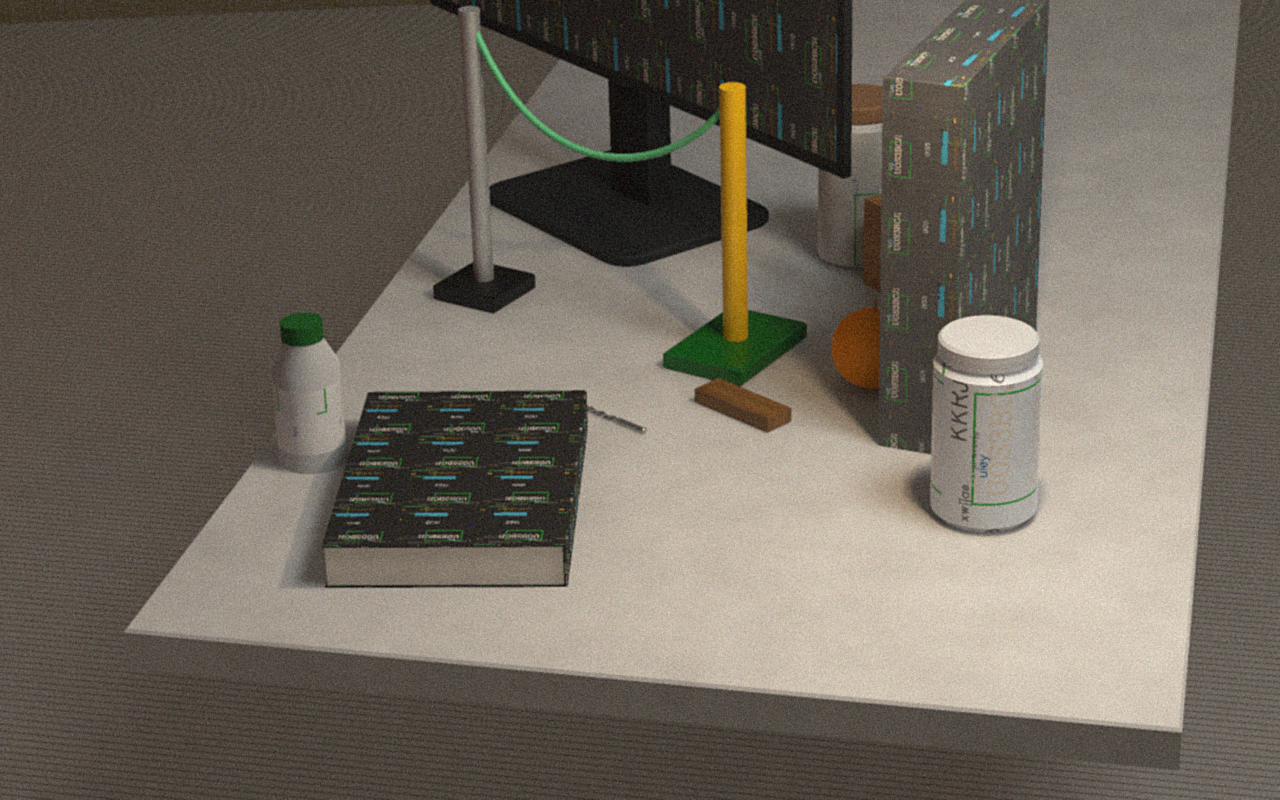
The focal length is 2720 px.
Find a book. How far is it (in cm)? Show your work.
Location: (459, 491)
Opposite edges: (339, 489), (579, 489)
Span in the image = 579 - 339 = 240 px
Real span ≈ 16.3 cm
Distance from the camera = focal length * real span / span in the image = 2720 * 16.3 / 240 = 184.7 cm
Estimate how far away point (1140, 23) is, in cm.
279.5
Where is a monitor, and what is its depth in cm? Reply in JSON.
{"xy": [684, 75], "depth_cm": 223.2}
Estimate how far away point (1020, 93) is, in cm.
194.0
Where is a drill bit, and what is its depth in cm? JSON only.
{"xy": [618, 420], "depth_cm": 198.7}
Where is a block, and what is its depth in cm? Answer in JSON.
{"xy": [743, 405], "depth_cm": 198.2}
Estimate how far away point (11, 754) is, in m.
2.729
